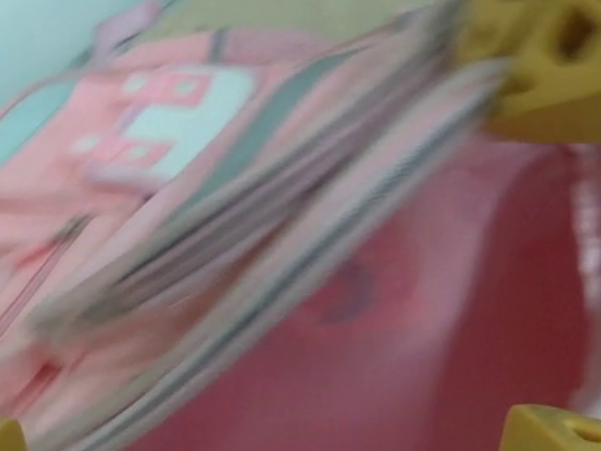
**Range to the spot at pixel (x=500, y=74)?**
0.128m.

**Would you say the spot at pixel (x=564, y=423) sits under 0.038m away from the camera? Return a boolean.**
False

